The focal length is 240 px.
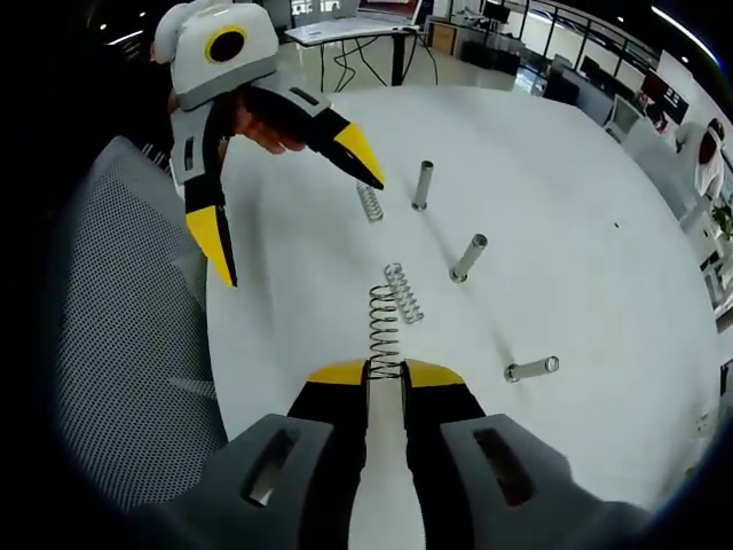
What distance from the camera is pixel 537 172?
353 millimetres

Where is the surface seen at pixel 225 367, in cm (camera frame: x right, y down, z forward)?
(-13.2, 9.0, 17.0)

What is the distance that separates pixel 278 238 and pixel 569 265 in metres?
0.357

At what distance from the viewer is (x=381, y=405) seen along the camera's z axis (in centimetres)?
16.3

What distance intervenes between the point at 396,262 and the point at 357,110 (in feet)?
1.143

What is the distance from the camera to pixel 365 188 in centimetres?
28.8

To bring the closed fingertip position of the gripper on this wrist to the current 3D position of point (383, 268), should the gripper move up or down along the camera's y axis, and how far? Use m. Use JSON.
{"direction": "up", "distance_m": 0.058}

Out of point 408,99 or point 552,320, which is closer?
point 552,320

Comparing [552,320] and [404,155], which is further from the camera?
[404,155]

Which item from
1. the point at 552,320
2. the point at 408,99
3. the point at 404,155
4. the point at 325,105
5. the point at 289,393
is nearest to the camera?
the point at 325,105

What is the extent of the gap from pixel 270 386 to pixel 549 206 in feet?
1.391

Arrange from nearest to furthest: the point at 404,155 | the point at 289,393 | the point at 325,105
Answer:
the point at 325,105 → the point at 289,393 → the point at 404,155

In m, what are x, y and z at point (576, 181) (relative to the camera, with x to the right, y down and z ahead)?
(0.426, -0.177, 0.362)

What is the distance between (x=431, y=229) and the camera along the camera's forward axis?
259 millimetres

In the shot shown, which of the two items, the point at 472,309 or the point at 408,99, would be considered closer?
the point at 472,309

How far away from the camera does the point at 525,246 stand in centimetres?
25.3

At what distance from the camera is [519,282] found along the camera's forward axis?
0.226 m

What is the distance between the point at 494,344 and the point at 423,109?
0.451 m

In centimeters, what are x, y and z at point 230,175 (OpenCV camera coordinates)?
(-22.4, -13.7, 30.9)

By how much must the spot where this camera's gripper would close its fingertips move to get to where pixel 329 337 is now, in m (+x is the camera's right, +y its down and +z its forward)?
(-0.042, -0.002, 0.067)

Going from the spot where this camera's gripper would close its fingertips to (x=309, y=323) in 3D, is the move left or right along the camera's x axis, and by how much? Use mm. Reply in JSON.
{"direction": "left", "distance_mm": 60}

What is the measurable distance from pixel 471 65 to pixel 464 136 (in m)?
4.078

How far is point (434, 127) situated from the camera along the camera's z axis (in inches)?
15.09

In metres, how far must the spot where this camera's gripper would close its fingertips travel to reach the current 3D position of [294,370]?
0.088

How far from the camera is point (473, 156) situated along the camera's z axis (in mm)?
348

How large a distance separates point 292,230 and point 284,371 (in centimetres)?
14.8

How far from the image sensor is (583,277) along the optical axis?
23.2 cm
